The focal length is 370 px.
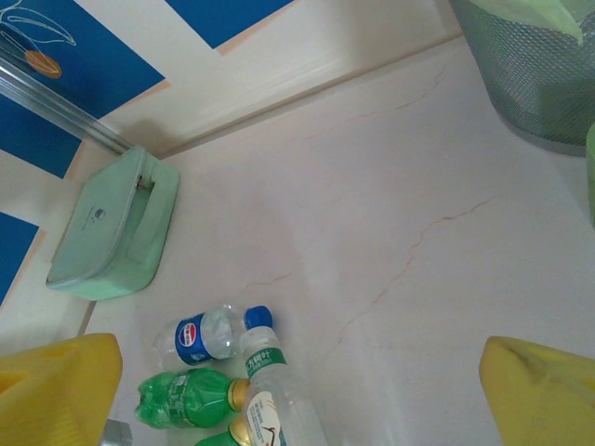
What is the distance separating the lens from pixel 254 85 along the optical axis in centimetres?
61.1

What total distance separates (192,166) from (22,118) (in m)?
0.34

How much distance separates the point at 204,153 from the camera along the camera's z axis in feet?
2.29

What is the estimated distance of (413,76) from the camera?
18.12 inches

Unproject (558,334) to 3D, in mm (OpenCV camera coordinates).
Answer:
(192, 81, 264)

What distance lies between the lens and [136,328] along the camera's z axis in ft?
1.92

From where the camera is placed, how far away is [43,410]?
0.225 feet

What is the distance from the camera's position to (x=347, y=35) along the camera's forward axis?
1.636ft

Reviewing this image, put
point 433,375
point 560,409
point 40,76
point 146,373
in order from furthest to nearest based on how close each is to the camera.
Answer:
point 40,76 → point 146,373 → point 433,375 → point 560,409

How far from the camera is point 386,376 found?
1.061 ft

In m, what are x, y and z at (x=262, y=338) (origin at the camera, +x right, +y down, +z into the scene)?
(-0.033, 0.117, 0.369)

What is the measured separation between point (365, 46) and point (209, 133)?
37.1cm

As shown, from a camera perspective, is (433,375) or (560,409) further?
(433,375)

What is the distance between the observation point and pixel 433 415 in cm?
28.8

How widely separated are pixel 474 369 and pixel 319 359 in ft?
0.48

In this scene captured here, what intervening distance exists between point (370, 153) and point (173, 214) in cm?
39.2

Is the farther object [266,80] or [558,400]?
[266,80]
